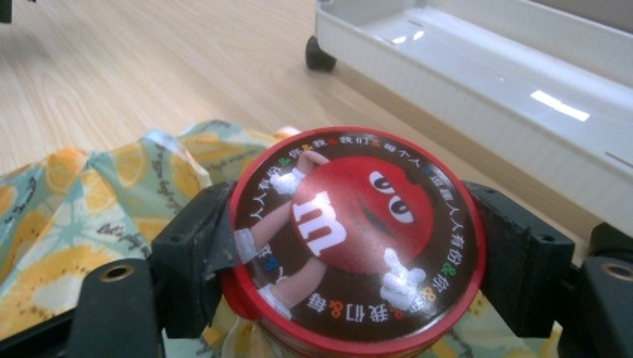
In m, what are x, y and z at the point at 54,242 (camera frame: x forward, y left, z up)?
(0.142, 0.115, -0.028)

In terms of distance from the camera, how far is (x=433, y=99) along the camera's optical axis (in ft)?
0.797

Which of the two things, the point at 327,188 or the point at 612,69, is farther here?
the point at 612,69

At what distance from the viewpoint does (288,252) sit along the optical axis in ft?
0.246

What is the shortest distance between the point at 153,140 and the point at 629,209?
27.8 centimetres

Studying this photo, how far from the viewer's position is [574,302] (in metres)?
0.064

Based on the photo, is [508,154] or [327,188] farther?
[508,154]

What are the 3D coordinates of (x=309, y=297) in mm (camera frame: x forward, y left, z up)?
(69, 1, -25)

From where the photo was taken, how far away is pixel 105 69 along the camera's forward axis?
1.121 feet

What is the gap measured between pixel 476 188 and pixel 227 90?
28.3 cm

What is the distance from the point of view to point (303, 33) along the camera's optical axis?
0.412 m

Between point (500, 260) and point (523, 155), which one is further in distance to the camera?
point (523, 155)

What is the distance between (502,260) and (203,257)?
0.069 m

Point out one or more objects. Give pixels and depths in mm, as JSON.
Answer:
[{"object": "round red candy tin", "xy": [353, 240], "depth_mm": 77}]

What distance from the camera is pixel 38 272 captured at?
130mm

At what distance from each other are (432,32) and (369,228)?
0.359 meters

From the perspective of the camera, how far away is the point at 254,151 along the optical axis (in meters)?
0.178

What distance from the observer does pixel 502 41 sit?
364 millimetres
